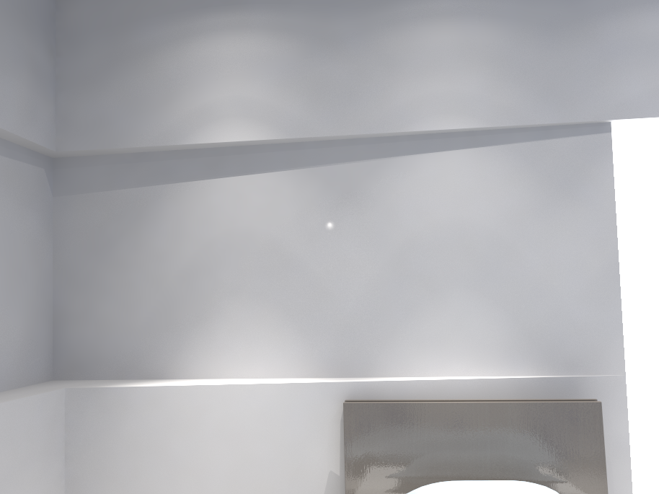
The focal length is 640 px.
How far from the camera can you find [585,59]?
2.84 m

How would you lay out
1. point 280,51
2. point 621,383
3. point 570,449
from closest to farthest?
1. point 570,449
2. point 621,383
3. point 280,51

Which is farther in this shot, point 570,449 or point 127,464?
point 127,464

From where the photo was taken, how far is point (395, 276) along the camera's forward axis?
9.53ft

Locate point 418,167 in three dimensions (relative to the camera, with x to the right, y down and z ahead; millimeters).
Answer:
(406, -361, 2930)

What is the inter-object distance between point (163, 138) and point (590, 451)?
7.50ft

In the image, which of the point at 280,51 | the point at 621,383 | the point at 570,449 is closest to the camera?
the point at 570,449

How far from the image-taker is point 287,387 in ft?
9.07

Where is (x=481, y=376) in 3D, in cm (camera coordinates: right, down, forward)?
(67, 57, 281)

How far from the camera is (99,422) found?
2764 millimetres

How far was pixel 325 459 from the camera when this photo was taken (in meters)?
2.74

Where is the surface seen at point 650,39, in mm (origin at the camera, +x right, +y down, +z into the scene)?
(1394, -901, 2817)

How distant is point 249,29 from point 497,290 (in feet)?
5.43

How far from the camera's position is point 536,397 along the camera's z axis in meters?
2.74

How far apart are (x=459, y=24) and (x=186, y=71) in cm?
128

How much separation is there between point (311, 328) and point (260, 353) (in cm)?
26

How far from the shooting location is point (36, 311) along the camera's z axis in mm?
2977

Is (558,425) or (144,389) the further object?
(144,389)

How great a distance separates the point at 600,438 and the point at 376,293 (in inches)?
42.6

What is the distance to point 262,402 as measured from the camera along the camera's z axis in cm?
276

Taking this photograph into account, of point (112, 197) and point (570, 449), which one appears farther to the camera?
point (112, 197)

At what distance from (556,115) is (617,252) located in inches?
25.7

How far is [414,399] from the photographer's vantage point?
2752 millimetres
